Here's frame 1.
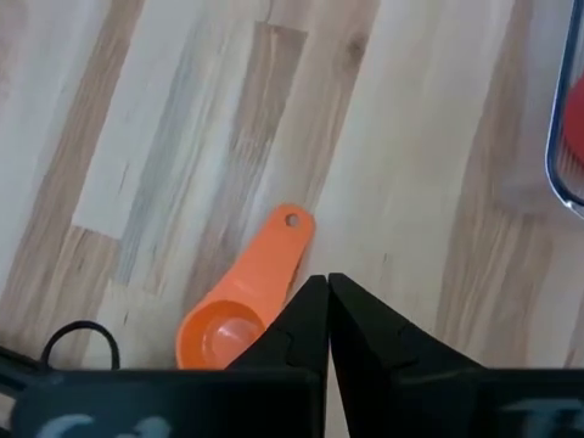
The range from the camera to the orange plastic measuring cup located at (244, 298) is 0.246m.
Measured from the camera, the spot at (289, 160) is 0.280m away.
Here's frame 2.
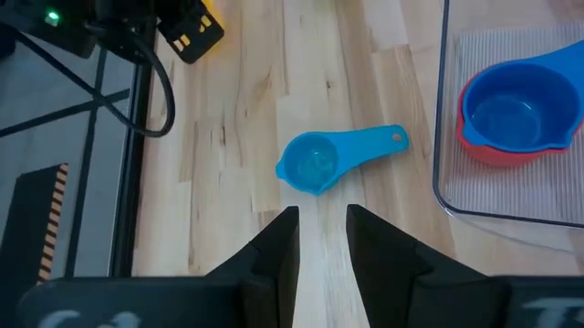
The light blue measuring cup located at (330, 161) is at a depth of 0.321m.
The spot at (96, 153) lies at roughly 1.781m from the camera.
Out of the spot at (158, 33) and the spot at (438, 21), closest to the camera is the spot at (438, 21).
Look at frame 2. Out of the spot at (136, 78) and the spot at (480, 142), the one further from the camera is the spot at (136, 78).
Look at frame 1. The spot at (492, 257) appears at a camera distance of 0.258m.
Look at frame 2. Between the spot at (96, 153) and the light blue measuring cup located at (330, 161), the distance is 1.921m.
